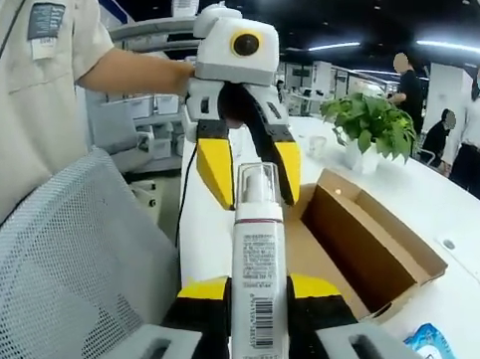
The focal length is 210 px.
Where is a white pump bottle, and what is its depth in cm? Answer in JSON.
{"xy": [259, 278], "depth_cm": 9.9}
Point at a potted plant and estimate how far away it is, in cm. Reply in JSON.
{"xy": [371, 125], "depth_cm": 60.8}
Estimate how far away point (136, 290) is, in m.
0.219
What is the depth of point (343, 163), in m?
0.812
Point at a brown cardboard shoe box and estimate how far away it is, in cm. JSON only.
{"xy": [366, 239], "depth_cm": 29.1}
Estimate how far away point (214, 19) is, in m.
0.144
